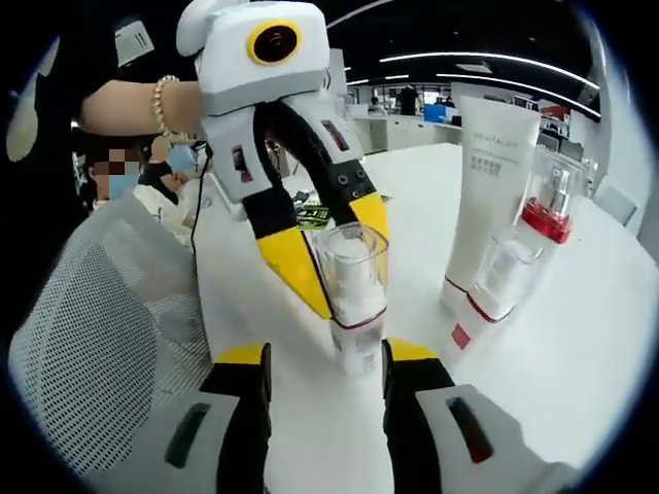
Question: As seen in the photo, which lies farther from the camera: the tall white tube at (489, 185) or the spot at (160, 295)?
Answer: spot at (160, 295)

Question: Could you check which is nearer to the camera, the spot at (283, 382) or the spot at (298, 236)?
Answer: spot at (298, 236)

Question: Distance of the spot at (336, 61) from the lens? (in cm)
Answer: 342.4

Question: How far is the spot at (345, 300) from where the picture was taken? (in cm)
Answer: 9.5

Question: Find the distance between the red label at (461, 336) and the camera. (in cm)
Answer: 11.0

